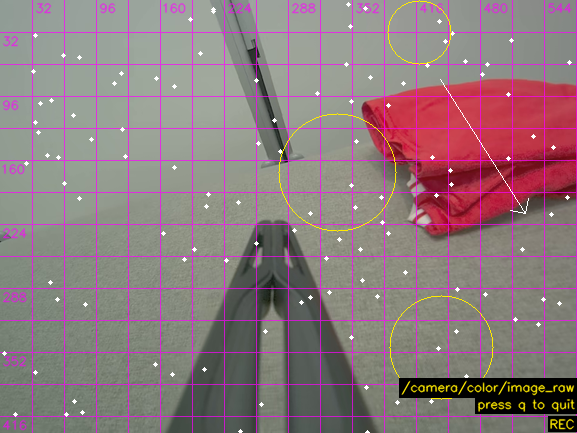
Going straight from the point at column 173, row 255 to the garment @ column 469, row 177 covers 27.7 cm.
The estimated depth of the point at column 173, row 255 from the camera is 30.3 cm.
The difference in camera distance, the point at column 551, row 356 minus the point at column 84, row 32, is -41.8 cm.
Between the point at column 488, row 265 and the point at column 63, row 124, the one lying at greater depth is the point at column 63, row 124.
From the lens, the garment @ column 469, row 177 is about 22.4 cm away.
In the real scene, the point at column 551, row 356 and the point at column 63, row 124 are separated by 93.8 cm, point to point.
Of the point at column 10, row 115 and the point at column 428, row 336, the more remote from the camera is the point at column 10, row 115.
